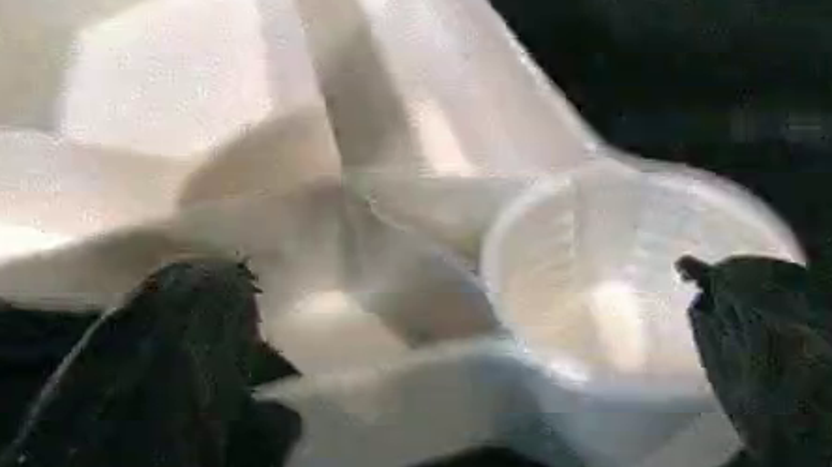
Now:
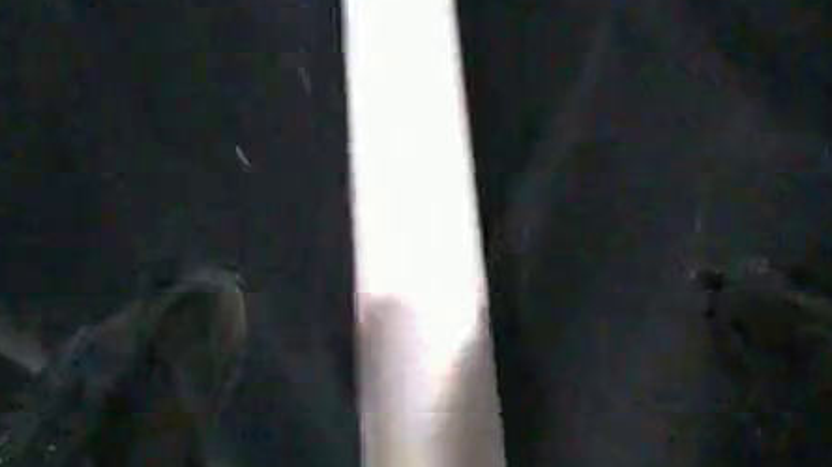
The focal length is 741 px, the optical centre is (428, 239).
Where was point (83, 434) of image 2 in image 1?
on the gripper
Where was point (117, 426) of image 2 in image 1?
on the gripper
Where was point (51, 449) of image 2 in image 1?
on the gripper
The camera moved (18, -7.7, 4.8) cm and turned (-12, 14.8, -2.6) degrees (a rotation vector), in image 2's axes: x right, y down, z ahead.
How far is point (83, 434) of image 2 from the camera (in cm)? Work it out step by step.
Same point in image 1: it moves with the camera, so can't triangulate
Estimated depth ~ 6.5 cm
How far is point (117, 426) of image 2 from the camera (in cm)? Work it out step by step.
Same point in image 1: it moves with the camera, so can't triangulate
Estimated depth ~ 6.7 cm
